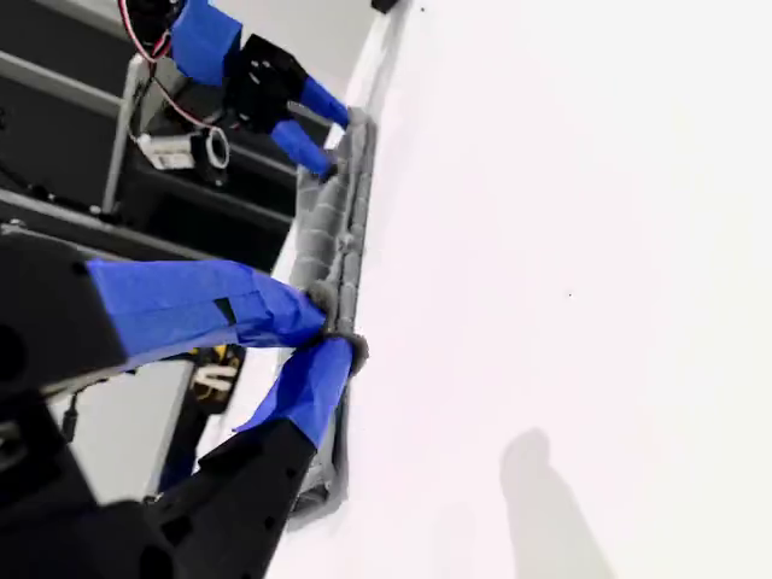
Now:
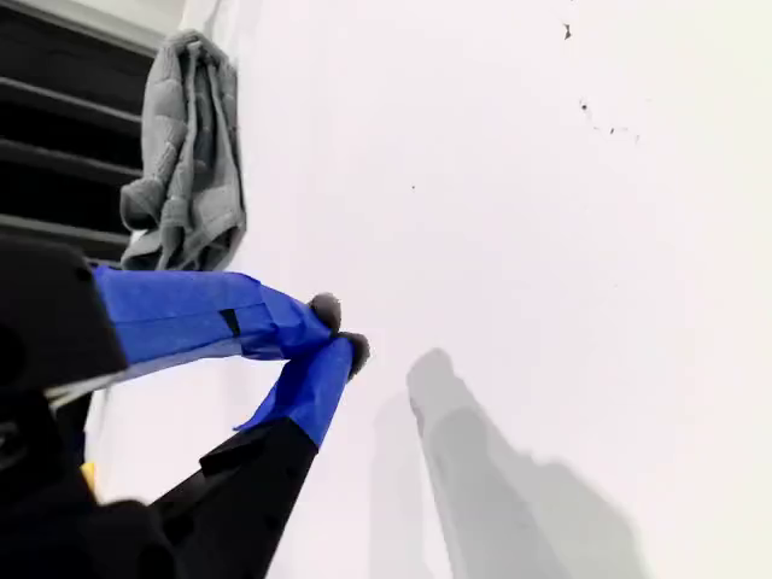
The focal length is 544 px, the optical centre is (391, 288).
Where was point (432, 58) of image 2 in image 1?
[611, 147]
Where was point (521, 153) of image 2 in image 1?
[723, 269]
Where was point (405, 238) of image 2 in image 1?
[557, 339]
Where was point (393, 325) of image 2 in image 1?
[531, 436]
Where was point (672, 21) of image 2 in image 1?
out of view
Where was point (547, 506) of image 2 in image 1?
out of view
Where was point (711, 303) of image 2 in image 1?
out of view
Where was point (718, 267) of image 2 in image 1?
out of view
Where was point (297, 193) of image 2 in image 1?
[435, 266]
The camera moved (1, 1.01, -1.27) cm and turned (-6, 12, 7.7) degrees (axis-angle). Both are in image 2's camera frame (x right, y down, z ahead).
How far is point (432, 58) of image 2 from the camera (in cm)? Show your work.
In image 1: (611, 147)
Lens distortion: small
Corrected for the turn = (611, 147) rotated by (6, -12, -7.7) degrees = (469, 74)
Disparity in x = 469 - 432 = 37 px
Pixels from centre = 469 - 391 = 78 px
Depth = (focal length * move right - pixels from centre * move ahead) / disparity = (544 * 1 - 78 * (-1.27)) / 37 = (544 - (-99.06)) / 37 = 643.06 / 37 = 17.4 cm
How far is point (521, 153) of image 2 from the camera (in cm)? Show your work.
In image 1: (723, 269)
Lens distortion: small
Corrected for the turn = (723, 269) rotated by (6, -12, -7.7) degrees = (577, 182)
Disparity in x = 577 - 521 = 56 px
Pixels from centre = 577 - 391 = 186 px
Depth = (focal length * move right - pixels from centre * move ahead) / disparity = (544 * 1 - 186 * (-1.27)) / 56 = (544 - (-236.22)) / 56 = 780.22 / 56 = 13.9 cm
